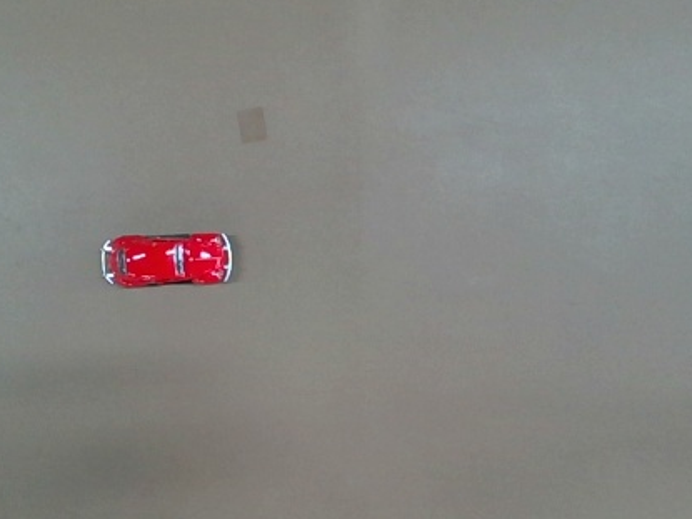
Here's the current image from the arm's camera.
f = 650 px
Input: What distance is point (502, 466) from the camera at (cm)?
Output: 61.3 centimeters.
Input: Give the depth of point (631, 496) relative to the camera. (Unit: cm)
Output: Close to 62.1 centimeters.
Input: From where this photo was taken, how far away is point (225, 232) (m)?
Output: It's about 0.592 meters away.
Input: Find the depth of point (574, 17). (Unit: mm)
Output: Estimated at 598 millimeters.
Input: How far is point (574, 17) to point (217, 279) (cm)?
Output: My estimate is 39.0 centimeters.
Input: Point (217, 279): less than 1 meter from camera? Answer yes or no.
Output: yes
